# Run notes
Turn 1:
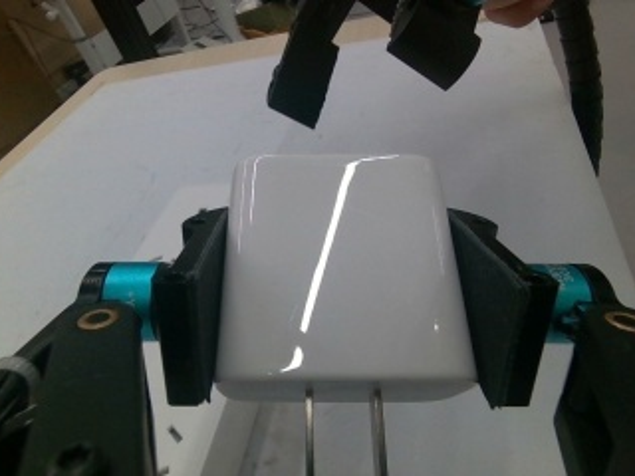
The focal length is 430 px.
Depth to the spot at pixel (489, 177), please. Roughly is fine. I'd say 26 centimeters.
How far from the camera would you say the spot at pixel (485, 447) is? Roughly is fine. 16 centimeters from the camera.
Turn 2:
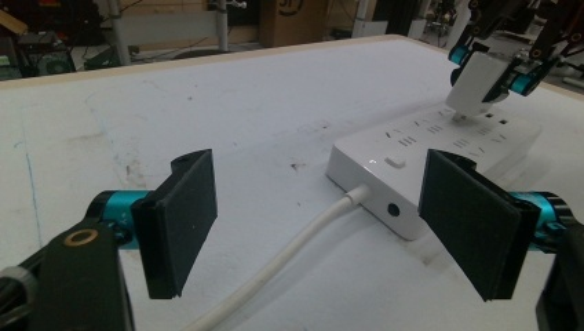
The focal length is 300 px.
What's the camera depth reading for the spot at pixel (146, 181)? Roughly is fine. It's about 22 centimeters away.
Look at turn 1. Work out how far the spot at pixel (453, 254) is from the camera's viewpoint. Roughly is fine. That's 8 centimeters.
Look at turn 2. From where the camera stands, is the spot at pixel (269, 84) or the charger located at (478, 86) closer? the charger located at (478, 86)
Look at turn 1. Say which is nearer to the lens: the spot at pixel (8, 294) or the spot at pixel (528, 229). That's the spot at pixel (528, 229).
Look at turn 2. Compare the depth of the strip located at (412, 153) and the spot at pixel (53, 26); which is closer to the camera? The strip located at (412, 153).
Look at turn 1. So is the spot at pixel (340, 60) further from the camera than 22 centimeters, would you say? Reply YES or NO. YES
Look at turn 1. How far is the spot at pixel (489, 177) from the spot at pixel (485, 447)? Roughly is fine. Approximately 15 centimeters.
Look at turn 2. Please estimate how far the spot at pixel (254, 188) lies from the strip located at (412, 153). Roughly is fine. Best guess: 12 centimeters.
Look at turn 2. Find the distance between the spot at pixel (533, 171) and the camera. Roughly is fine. 28 centimeters from the camera.
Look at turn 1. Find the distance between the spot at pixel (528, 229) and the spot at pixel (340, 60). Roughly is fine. Just about 27 centimeters.
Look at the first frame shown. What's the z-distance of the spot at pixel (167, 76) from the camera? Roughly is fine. The depth is 51 centimeters.
